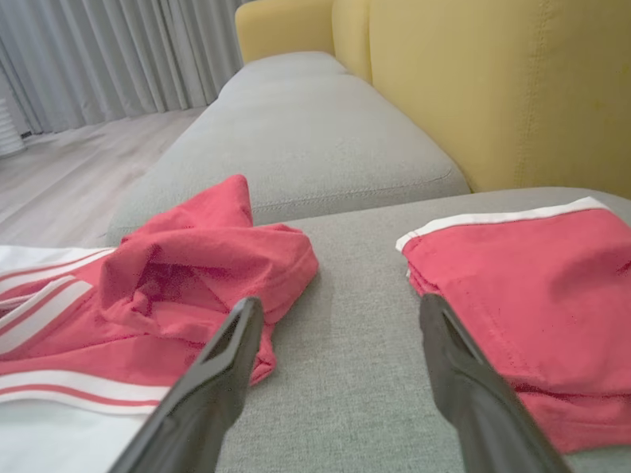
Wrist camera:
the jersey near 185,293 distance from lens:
23.5 cm
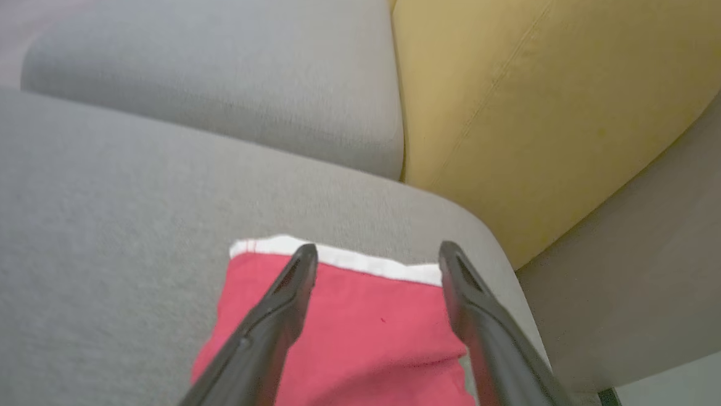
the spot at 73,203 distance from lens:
22.0 cm
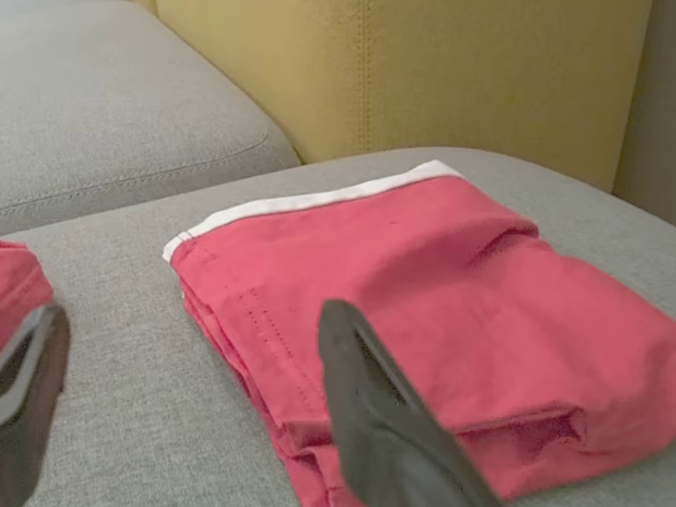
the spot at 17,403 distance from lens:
7.4 cm
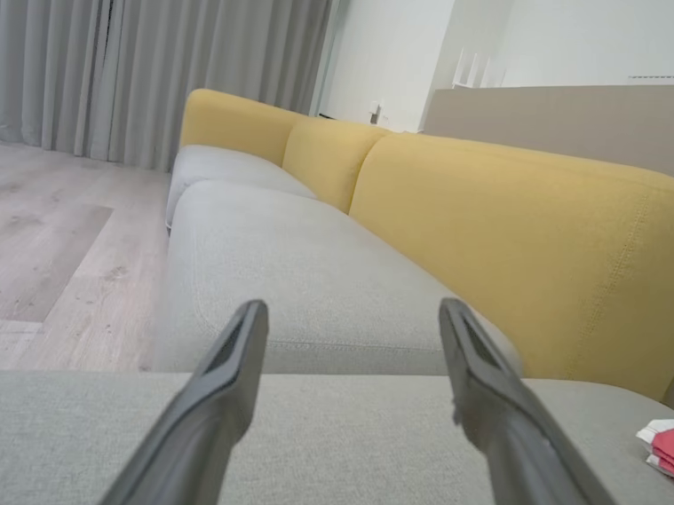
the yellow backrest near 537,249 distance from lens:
79.5 cm
